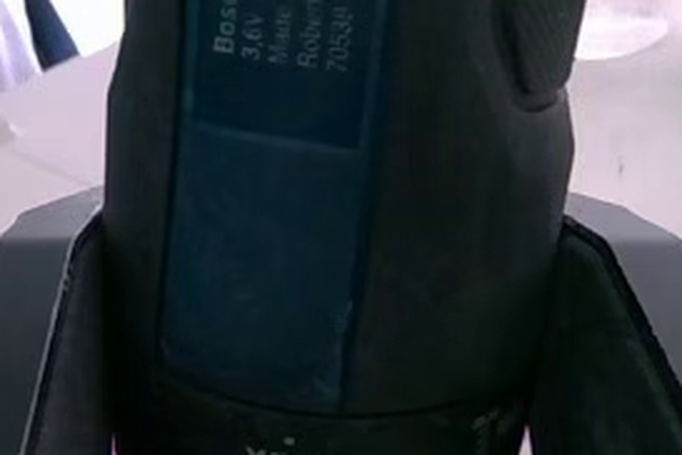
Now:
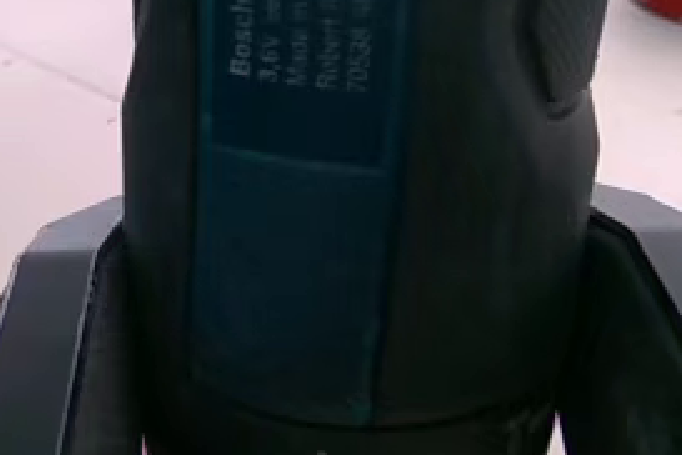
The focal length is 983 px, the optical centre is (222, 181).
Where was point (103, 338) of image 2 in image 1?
on the gripper
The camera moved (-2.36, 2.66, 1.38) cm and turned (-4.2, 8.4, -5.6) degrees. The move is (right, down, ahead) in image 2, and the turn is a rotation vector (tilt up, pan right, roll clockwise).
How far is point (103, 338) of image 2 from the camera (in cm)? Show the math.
Same point in image 1: it moves with the camera, so can't triangulate
Depth by eye ≈ 7.4 cm
